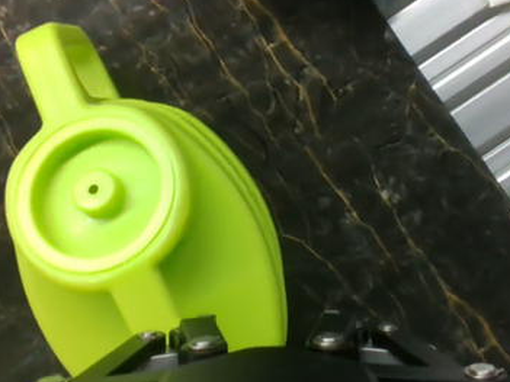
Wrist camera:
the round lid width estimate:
0.076 meters.
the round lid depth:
0.284 meters.
